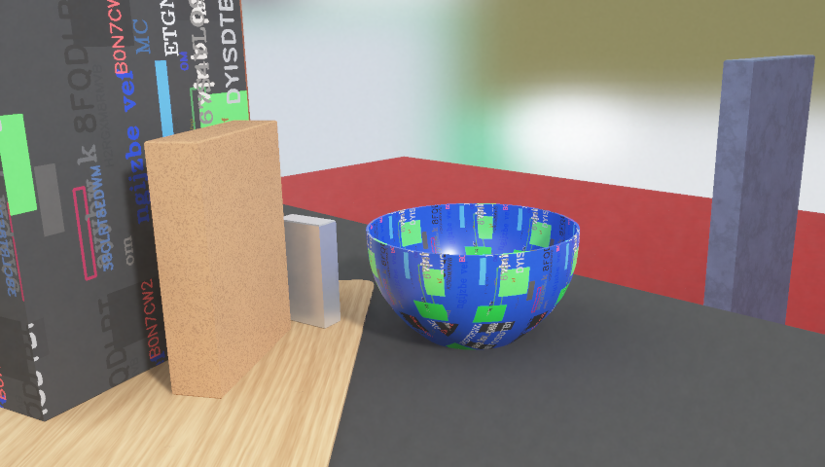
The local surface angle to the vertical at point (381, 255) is 2 degrees.
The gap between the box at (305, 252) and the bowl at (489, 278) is 2 centimetres.
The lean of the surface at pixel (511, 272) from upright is 5 degrees.
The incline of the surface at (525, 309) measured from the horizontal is 67 degrees.
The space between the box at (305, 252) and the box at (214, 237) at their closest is 1 centimetre.
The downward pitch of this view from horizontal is 15 degrees.
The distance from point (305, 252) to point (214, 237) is 10 centimetres.
